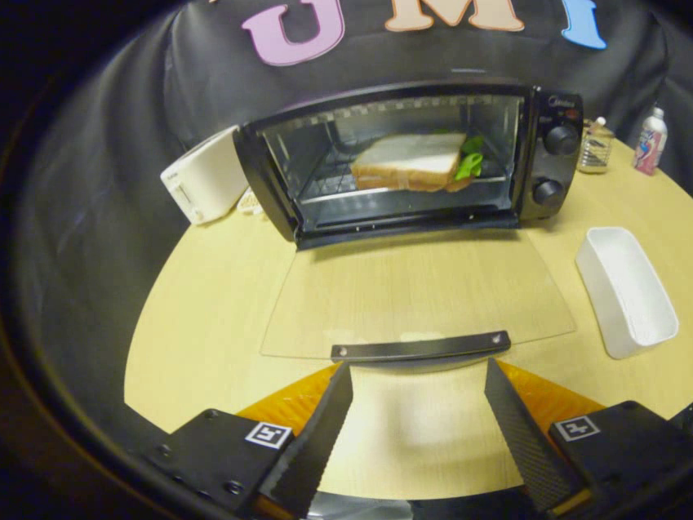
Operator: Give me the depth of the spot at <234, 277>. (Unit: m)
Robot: 0.355 m
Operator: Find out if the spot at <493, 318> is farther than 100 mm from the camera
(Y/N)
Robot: Y
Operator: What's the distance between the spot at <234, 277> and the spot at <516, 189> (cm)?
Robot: 37.3 cm
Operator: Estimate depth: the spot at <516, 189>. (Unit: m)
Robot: 0.230 m
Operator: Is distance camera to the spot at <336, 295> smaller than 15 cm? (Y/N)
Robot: N
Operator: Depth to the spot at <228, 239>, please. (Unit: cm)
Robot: 43.8 cm
